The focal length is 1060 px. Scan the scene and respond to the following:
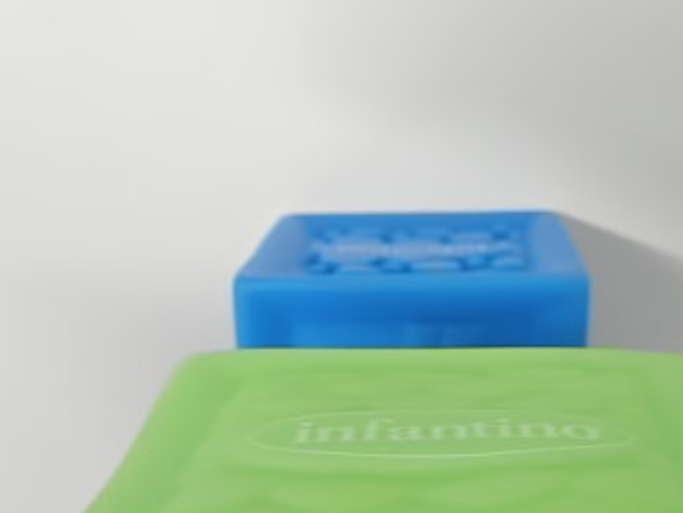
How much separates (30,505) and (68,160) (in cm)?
7.2

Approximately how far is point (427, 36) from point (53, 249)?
0.082 metres

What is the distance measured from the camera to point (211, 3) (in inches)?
7.89

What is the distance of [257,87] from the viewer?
0.664 ft

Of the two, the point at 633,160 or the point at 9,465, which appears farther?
the point at 9,465

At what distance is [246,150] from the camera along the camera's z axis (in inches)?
8.08

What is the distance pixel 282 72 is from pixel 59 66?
0.041m

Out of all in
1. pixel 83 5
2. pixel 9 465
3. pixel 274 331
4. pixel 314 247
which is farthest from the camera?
pixel 9 465

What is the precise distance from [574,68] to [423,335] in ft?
0.224

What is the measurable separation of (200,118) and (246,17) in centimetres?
2.0

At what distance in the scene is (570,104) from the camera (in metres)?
0.197

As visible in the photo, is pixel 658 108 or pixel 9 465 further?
pixel 9 465

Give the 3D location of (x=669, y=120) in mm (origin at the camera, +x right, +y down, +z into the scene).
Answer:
(61, -25, 195)

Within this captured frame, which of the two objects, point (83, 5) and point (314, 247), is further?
point (83, 5)

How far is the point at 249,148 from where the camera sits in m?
0.205

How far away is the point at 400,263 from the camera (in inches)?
6.59

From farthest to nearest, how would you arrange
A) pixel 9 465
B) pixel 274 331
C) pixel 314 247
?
pixel 9 465 > pixel 314 247 > pixel 274 331

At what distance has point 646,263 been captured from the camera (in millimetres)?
201

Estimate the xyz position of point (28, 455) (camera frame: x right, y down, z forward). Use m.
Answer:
(-0.063, 0.041, 0.223)

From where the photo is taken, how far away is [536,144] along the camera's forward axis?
199mm

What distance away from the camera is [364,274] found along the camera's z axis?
161 millimetres

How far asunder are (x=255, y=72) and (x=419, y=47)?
3.1 centimetres

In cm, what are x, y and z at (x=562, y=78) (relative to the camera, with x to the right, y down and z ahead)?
(4.1, -3.3, 19.6)
